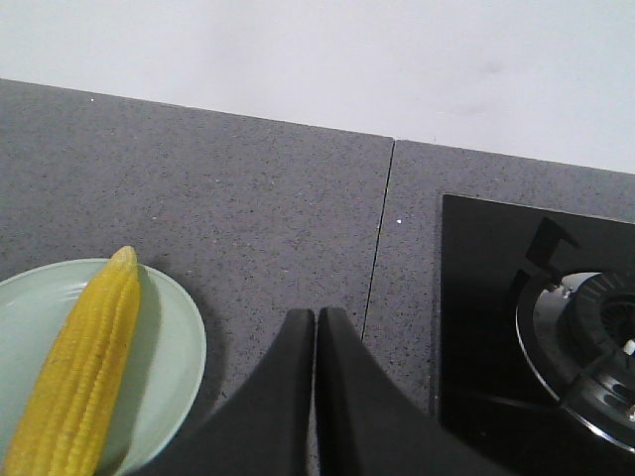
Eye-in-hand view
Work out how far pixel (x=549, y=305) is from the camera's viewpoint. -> about 15.9 inches
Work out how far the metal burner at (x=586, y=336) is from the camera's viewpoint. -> about 14.3 inches
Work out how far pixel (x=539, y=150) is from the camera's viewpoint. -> about 23.3 inches
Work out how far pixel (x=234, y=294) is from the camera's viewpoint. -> about 16.5 inches
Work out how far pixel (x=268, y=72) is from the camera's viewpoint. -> about 23.4 inches
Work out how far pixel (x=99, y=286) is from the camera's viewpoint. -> about 13.9 inches
